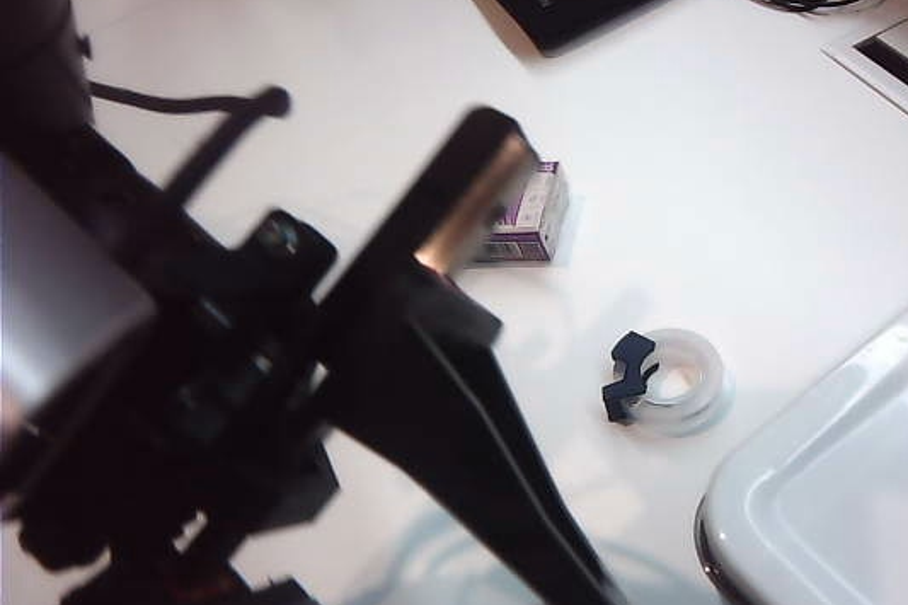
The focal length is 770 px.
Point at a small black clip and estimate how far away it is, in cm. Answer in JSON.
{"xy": [634, 348], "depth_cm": 35.3}
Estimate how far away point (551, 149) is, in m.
0.479
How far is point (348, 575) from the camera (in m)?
0.344
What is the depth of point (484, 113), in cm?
15.3
